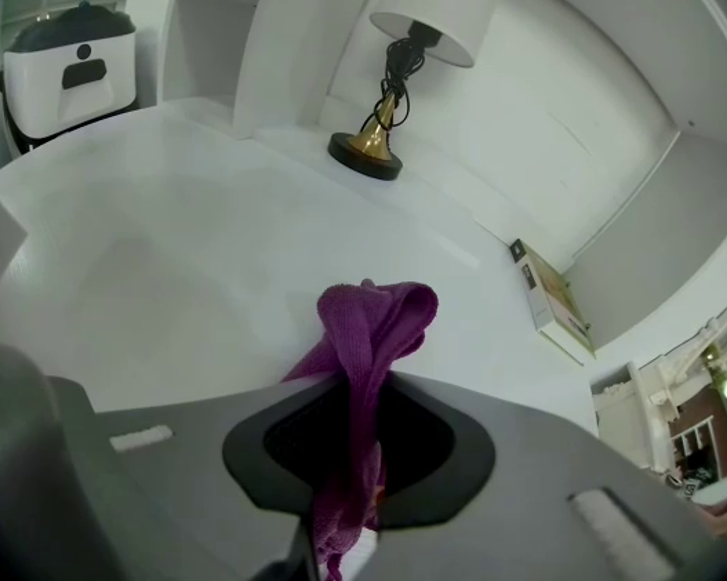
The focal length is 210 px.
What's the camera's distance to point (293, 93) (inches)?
10.2in
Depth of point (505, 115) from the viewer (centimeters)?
26.1cm
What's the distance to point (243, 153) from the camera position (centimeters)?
22.3cm
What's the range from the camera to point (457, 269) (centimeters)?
24.9cm
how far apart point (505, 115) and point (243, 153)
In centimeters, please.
45.3cm
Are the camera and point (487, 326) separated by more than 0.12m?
yes
